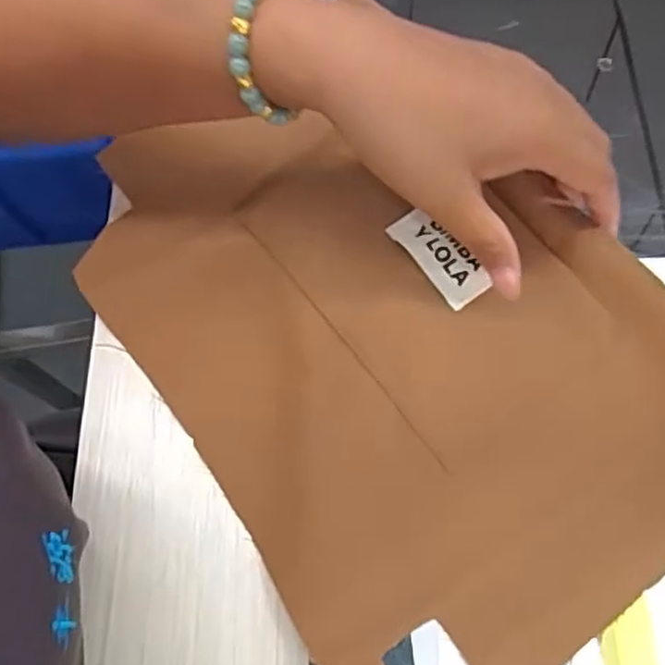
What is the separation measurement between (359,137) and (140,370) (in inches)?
6.26

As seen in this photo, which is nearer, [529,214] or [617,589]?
[617,589]

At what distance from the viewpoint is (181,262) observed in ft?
1.169

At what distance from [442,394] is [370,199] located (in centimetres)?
11.3

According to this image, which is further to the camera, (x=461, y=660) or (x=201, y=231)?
(x=201, y=231)

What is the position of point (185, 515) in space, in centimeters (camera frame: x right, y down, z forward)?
(-6.7, 8.5, 31.1)

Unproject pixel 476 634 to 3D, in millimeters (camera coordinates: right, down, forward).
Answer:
(60, 126, 268)

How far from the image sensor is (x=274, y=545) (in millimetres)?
300

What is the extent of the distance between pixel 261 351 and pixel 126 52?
0.139 m

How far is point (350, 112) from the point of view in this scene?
0.268 meters

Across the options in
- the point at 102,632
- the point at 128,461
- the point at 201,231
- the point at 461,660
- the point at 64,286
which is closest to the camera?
the point at 461,660

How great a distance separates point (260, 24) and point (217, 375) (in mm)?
156

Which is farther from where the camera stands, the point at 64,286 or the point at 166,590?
the point at 64,286

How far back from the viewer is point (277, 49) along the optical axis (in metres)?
0.259

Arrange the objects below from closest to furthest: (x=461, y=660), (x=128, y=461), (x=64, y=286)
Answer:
(x=461, y=660) < (x=128, y=461) < (x=64, y=286)

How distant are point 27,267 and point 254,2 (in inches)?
20.04

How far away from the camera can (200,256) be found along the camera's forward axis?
0.355 m

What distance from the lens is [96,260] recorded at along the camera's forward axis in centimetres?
37.3

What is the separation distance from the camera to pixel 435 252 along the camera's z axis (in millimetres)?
338

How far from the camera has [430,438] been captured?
0.300 m

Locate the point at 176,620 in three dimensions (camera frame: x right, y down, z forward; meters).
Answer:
(-0.068, 0.127, 0.292)

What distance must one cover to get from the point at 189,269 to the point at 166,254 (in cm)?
1.7

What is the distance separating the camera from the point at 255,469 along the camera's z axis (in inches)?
12.34
